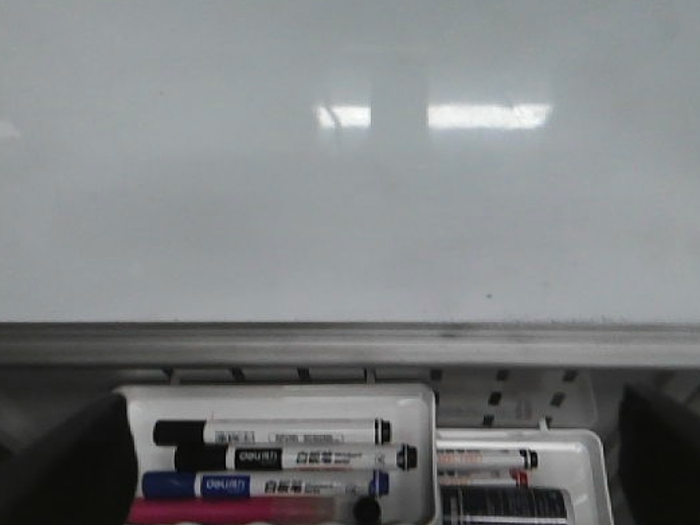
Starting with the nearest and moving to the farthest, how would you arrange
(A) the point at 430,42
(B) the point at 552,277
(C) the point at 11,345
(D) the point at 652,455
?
(D) the point at 652,455, (A) the point at 430,42, (B) the point at 552,277, (C) the point at 11,345

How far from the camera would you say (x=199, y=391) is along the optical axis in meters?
0.41

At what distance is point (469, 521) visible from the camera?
1.410ft

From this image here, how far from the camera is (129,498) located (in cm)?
11.5

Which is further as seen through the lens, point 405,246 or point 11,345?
point 11,345

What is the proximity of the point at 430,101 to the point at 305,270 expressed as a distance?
0.08m

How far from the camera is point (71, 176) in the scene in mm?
255

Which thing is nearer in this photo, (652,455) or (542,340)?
(652,455)

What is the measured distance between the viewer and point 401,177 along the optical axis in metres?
0.25

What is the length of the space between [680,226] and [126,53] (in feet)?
0.70

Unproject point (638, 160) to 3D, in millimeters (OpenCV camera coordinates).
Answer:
(106, -37, 238)

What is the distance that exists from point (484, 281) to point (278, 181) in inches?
3.49

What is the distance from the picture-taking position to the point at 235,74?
239mm

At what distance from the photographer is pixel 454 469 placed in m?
0.46

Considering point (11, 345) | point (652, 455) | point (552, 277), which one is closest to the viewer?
point (652, 455)

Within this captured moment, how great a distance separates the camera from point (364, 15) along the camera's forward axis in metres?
0.23

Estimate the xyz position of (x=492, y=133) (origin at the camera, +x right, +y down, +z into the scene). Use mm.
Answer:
(52, -47, 239)

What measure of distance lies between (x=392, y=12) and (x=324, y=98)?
0.04 m

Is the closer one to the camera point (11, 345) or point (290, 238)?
point (290, 238)

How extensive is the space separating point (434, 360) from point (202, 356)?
94 mm

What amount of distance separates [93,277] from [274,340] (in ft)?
0.25

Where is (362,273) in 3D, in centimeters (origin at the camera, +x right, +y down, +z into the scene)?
(0.5, 0.4, 25.9)

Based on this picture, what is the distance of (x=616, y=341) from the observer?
25.9cm
